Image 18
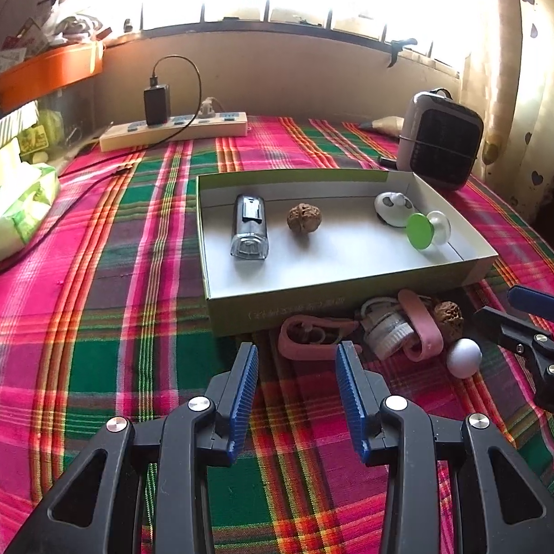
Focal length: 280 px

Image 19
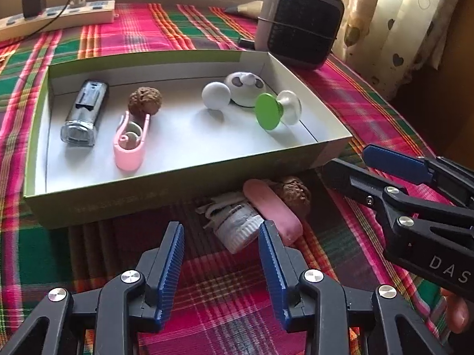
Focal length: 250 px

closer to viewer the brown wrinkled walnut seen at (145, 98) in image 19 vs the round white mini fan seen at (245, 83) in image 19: The brown wrinkled walnut.
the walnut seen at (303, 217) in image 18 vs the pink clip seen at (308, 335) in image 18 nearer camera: The pink clip.
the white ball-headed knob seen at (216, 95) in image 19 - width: 3 cm.
